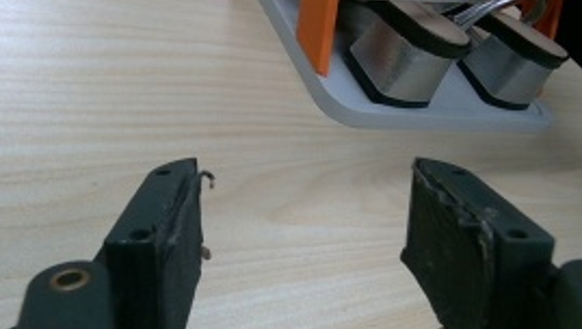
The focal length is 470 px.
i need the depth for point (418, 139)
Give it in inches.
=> Around 12.5 in.
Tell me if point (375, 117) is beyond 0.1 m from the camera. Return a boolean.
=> true
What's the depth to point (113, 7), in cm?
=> 26.2 cm, roughly.
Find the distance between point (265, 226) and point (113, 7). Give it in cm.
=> It's about 15.8 cm.
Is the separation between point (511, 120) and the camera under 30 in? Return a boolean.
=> true
